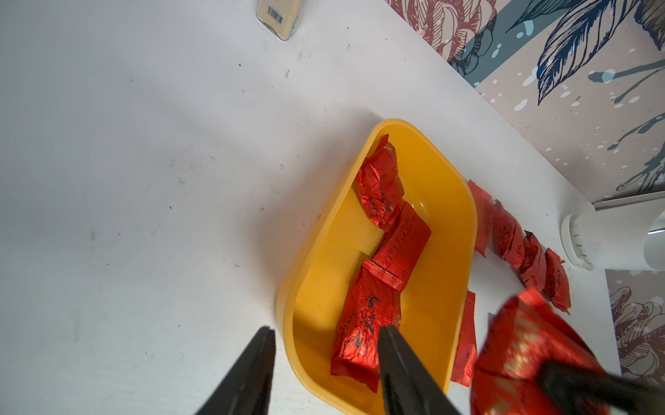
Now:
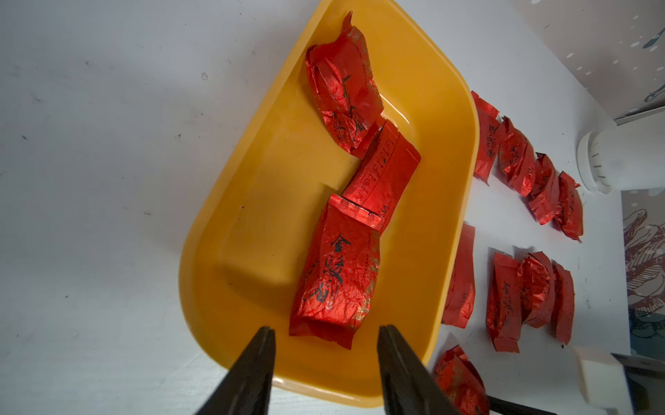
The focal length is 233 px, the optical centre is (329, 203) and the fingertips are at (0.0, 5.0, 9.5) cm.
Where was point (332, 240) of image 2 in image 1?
[366, 297]
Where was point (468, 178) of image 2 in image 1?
[470, 251]
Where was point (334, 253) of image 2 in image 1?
[368, 307]
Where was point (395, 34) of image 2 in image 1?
[415, 146]
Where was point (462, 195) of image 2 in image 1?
[465, 265]
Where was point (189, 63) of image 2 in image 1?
[273, 157]
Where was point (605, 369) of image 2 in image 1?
out of view
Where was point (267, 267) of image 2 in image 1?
[315, 314]
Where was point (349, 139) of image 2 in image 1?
[379, 217]
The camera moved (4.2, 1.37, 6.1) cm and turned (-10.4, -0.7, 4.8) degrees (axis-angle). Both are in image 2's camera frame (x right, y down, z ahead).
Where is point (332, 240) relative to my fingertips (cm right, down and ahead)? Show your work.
Match in image 1: (366, 297)
Lens distortion: small
Without the rotation = (366, 297) rotated by (10.4, 0.7, -4.8) degrees = (373, 248)
Disparity in x = 373 - 332 = 41 px
Pixels from centre = 373 - 329 = 44 px
Depth = (focal length × move right - pixels from centre × move ahead) / disparity = (233 × 4.2 - 44 × 6.1) / 41 = (978.6 - 268.4) / 41 = 710.2 / 41 = 17.3 cm
Right of the camera = (x - centre x) × depth / focal length = (332 - 329) × 17.3 / 233 = 0.2 cm
Down from the camera = (y - centre y) × depth / focal length = (240 - 203) × 17.3 / 233 = 2.7 cm
Offset = (right, down, depth) - fingertips = (0.2, 2.7, 17.3) - (0.0, 5.0, 9.5) = (0.2, -2.3, 7.8) cm
Between the fingers? no
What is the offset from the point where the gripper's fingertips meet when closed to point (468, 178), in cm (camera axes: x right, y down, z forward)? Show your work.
Match in image 1: (470, 251)
Lens distortion: small, but non-square pixels can throw off triangulation
Depth ≈ 18.8 cm
Right of the camera = (x - centre x) × depth / focal length = (468 - 329) × 18.8 / 233 = 11.2 cm
Down from the camera = (y - centre y) × depth / focal length = (178 - 203) × 18.8 / 233 = -2.0 cm
Offset = (right, down, depth) - fingertips = (11.2, -2.0, 18.8) - (0.0, 5.0, 9.5) = (11.2, -7.0, 9.3) cm
Between the fingers? no
